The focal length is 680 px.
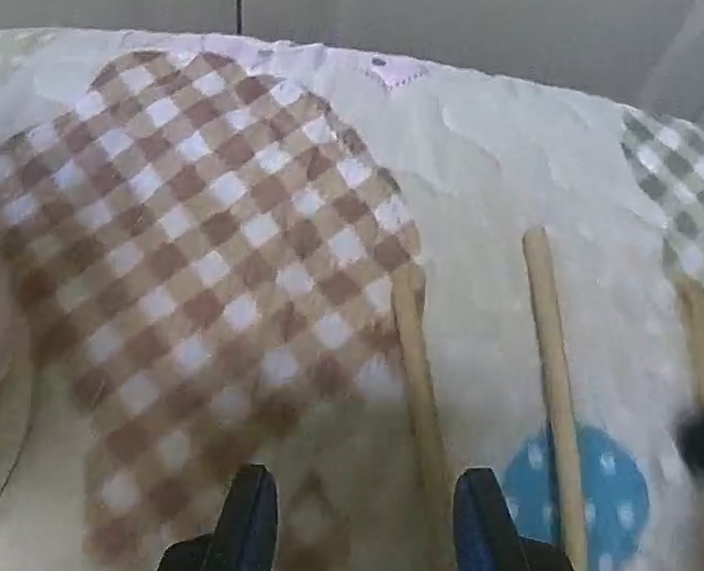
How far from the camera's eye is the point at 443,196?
0.616ft

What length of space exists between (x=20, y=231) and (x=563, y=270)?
0.151m

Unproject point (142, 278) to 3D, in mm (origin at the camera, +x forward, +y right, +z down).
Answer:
(168, -54, -2)

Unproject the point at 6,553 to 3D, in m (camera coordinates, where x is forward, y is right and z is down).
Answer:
(0.134, -0.081, 0.061)

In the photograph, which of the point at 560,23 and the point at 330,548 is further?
the point at 560,23

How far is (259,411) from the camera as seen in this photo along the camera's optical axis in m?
0.157

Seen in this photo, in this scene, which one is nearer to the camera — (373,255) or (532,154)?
(373,255)

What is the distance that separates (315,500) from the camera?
0.149 meters

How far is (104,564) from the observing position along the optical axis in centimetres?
13.6

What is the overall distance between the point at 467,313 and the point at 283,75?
9.1 cm

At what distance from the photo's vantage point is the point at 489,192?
0.190 m

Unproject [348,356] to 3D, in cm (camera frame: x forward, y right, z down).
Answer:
(16.5, -0.1, 1.7)

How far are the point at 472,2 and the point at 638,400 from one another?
0.438 meters

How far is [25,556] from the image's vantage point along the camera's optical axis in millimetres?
135

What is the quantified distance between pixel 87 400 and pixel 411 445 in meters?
0.079

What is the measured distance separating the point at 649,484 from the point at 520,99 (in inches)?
4.87

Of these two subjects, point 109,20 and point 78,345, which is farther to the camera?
point 109,20

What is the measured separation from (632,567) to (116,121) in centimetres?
18.6

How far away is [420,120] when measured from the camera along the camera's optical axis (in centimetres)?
19.8

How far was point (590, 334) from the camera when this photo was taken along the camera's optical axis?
17.6cm

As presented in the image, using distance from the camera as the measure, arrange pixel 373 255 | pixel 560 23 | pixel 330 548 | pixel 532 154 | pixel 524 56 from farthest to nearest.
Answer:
1. pixel 524 56
2. pixel 560 23
3. pixel 532 154
4. pixel 373 255
5. pixel 330 548

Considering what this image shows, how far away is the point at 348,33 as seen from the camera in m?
0.565

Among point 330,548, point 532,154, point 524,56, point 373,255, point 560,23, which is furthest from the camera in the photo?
point 524,56
